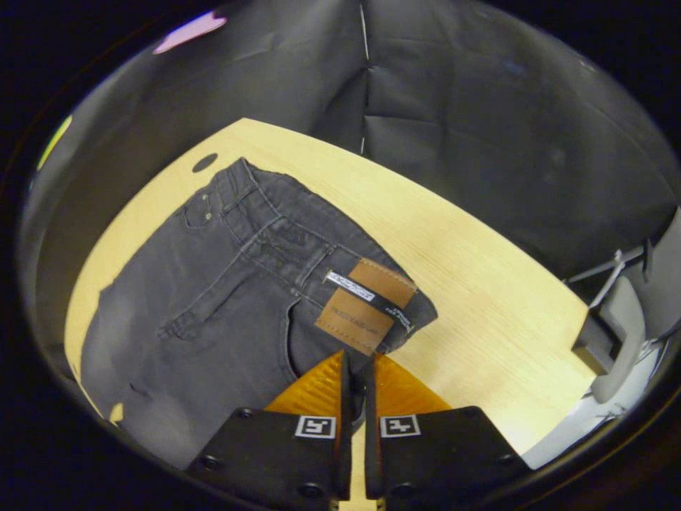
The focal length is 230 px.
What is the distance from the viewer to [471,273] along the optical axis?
0.155 metres

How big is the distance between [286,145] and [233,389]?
319 millimetres

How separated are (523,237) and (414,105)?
0.698m

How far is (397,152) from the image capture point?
2.285 feet

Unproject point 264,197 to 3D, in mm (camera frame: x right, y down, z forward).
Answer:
(-76, -64, 209)

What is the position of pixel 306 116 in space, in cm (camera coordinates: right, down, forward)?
(-9.7, -41.1, 48.9)

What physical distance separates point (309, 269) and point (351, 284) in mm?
34

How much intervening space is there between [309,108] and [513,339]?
2.144 ft

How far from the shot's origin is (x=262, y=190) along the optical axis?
21.6 cm

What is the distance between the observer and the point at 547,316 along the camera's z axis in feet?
0.402

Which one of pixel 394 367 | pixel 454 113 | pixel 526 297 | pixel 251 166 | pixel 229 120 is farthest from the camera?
pixel 454 113

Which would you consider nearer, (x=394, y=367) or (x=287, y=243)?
(x=394, y=367)

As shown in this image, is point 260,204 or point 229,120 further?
point 229,120

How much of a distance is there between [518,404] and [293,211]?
0.870ft

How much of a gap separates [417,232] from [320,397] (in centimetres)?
15.3

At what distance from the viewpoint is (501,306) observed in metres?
0.137

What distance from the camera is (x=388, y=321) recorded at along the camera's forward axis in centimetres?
13.8

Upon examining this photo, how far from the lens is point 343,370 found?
11.2 cm

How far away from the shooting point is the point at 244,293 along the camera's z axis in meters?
0.164

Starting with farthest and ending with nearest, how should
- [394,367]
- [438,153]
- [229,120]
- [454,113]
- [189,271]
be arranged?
[438,153]
[454,113]
[229,120]
[189,271]
[394,367]

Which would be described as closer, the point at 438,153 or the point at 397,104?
the point at 397,104

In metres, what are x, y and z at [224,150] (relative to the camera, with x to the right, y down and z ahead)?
(-0.200, -0.203, 0.313)

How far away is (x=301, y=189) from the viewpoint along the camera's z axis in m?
0.212
